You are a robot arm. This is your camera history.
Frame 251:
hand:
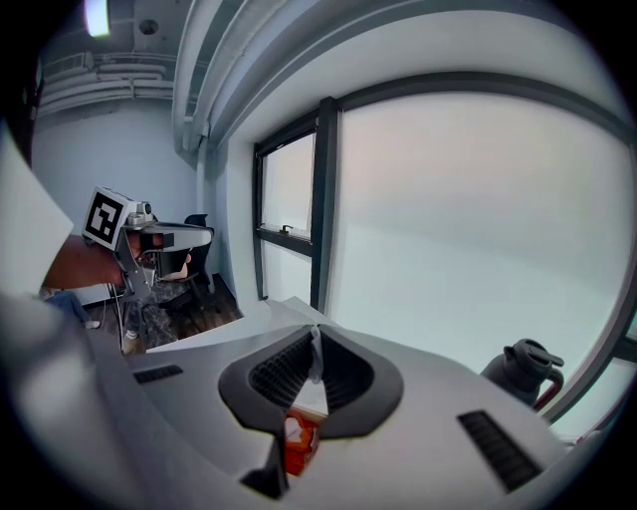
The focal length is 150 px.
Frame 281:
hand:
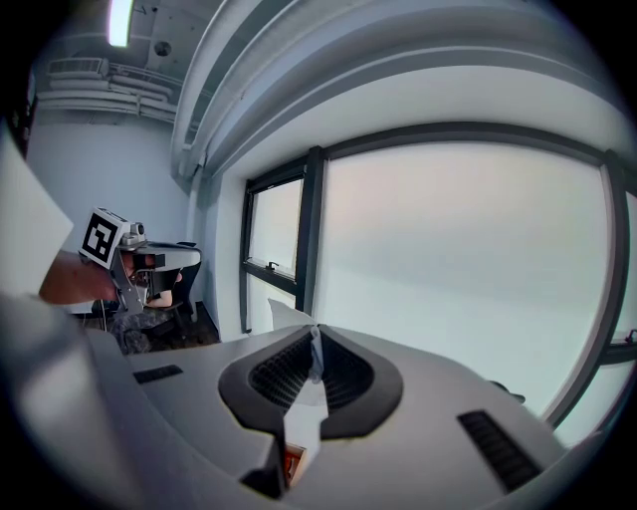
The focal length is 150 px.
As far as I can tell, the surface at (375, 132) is 59 centimetres from the camera.
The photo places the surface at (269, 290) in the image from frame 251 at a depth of 165 centimetres.
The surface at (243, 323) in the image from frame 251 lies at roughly 46 centimetres from the camera.
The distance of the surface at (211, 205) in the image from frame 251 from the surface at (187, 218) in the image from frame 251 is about 38 centimetres.
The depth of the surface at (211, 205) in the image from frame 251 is 162 centimetres.
